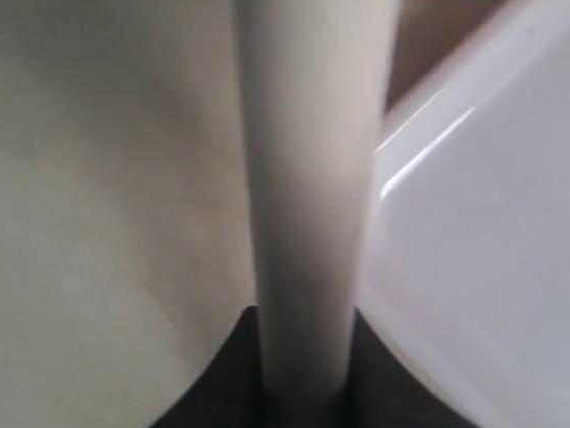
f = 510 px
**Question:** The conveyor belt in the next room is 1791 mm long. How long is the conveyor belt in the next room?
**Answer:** The conveyor belt in the next room is 1791 mm long.

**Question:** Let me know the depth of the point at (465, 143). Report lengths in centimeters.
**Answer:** 14.5 cm.

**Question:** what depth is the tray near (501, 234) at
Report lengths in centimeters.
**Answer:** 15.0 cm.

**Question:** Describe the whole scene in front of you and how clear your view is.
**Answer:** My view is a blurry close-up. A smooth, rod-like object runs from the top to the bottom through the middle, meeting a dark shape at the bottom edge that is probably part of my gripper. Behind it there is a plain surface on the left and a smooth object with a raised rim on the right.

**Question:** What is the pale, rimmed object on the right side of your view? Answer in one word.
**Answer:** Tray

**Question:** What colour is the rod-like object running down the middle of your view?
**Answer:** Greyish white

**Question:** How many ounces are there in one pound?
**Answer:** 16 ounces

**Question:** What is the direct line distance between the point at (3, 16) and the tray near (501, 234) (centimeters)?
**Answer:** 16.5 cm.

